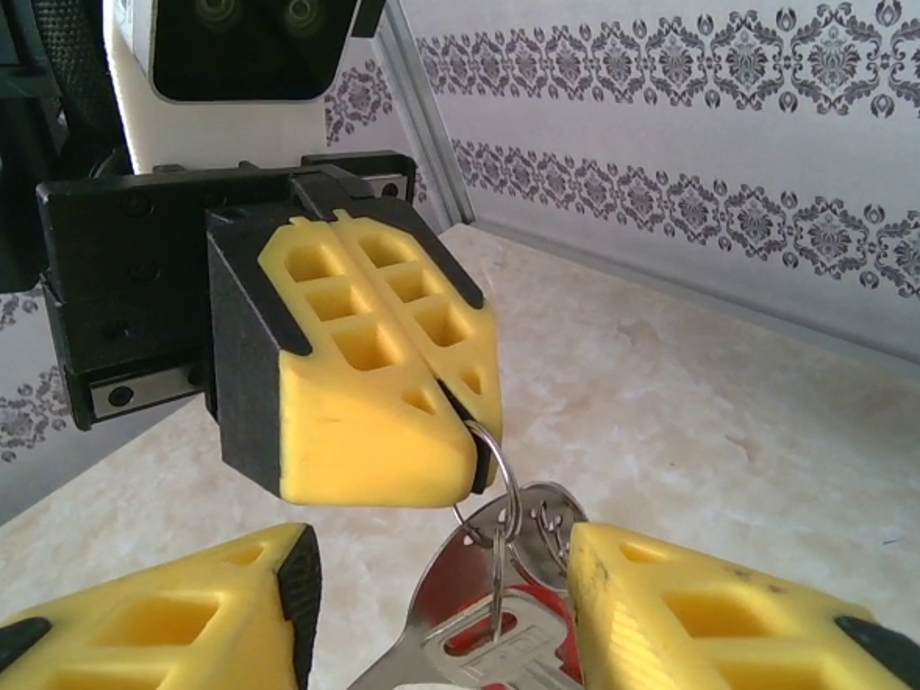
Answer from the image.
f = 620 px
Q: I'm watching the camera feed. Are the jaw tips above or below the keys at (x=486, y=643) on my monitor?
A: above
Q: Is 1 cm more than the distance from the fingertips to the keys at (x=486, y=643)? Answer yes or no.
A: no
